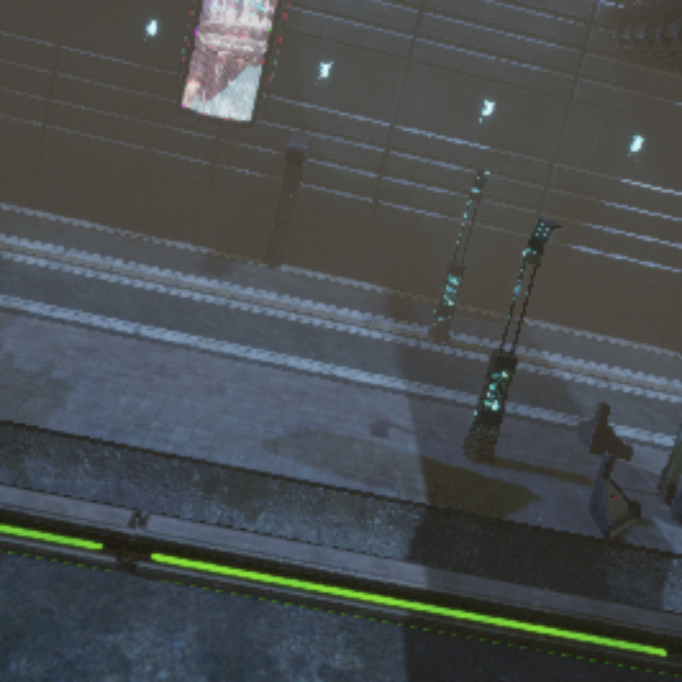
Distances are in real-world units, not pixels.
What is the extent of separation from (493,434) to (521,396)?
16.1ft

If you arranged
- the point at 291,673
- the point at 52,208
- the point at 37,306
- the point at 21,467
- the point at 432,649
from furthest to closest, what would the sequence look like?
the point at 52,208 > the point at 37,306 > the point at 21,467 > the point at 432,649 > the point at 291,673

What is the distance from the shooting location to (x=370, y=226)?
29.9 meters

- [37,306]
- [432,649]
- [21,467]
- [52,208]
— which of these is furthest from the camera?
[52,208]

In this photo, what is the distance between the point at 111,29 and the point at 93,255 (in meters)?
8.07

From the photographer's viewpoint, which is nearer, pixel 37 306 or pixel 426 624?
pixel 426 624

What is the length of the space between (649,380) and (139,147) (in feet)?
62.9

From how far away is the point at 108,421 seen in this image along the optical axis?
1697 centimetres

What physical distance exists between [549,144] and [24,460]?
67.6ft

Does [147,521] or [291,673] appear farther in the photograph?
[147,521]

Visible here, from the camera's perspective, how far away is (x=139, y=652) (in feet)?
43.8

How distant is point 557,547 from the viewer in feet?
55.8

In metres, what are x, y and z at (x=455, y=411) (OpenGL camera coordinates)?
(2.91, -1.59, -21.29)

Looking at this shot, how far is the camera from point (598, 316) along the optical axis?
31081 mm

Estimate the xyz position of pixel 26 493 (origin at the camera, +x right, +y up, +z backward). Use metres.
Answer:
(-5.25, -2.38, -14.92)

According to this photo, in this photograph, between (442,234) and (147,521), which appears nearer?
(147,521)

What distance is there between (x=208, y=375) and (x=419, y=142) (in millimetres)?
13024

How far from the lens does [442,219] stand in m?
29.5

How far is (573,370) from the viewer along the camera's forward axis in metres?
26.4

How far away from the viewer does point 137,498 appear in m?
16.1

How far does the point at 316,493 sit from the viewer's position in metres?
16.6

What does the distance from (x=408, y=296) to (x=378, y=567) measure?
632 inches

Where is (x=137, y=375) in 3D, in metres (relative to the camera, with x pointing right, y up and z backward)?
(-4.51, -0.59, -19.11)
